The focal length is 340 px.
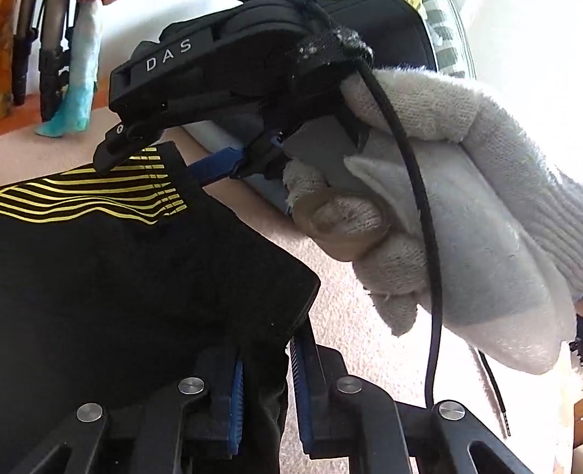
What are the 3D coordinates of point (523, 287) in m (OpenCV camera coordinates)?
(0.079, 0.017, 0.093)

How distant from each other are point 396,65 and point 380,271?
0.08 meters

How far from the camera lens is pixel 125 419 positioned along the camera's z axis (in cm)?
6.3

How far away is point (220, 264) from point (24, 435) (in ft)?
0.39

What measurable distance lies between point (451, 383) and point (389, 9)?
22.6 centimetres

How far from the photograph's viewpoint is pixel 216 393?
0.243 feet

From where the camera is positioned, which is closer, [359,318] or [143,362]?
[143,362]

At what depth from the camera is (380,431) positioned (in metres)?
0.06

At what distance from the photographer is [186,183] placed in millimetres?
188

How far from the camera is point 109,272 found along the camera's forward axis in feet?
0.48

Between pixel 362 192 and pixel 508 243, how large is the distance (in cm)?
5.7

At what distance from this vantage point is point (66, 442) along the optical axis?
48mm

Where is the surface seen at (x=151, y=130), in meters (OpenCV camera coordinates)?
(-0.069, -0.053, 0.150)

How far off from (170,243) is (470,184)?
14.0cm

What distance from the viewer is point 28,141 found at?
0.645 ft

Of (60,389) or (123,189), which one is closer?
(60,389)

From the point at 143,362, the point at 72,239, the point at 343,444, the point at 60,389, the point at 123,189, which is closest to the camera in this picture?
the point at 343,444

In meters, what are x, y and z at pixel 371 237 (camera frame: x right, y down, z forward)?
(0.029, 0.000, 0.117)

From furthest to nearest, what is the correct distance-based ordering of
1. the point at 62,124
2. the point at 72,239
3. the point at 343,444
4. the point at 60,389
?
1. the point at 62,124
2. the point at 72,239
3. the point at 60,389
4. the point at 343,444

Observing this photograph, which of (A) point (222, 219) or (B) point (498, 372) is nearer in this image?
(A) point (222, 219)

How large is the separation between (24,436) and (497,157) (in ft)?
0.63

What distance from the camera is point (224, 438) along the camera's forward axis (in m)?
0.06

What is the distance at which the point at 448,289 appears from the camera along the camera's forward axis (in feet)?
0.35
